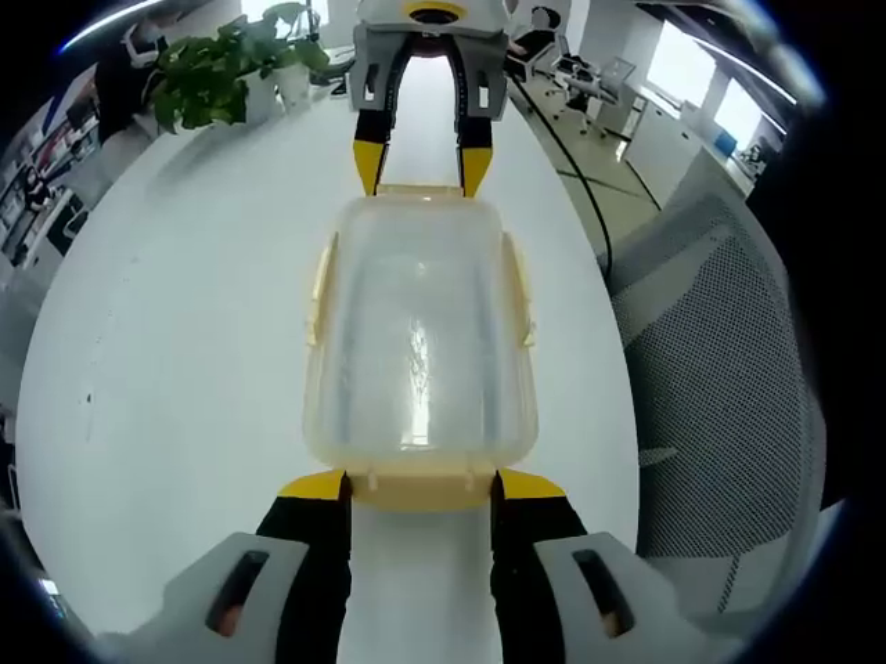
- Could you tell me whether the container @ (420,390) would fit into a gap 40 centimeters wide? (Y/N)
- Y
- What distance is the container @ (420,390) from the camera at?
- 7.3 inches
